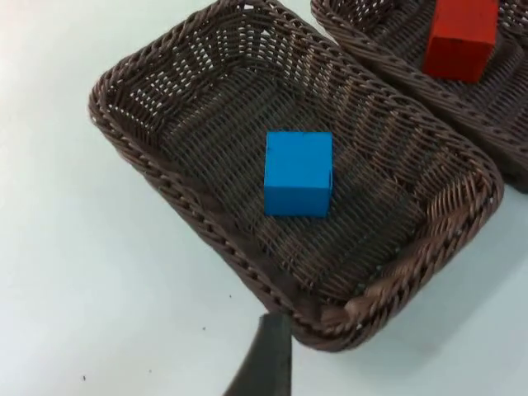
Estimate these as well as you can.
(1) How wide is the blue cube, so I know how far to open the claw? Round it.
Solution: 0.05 meters.
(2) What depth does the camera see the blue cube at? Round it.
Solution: 0.37 meters.
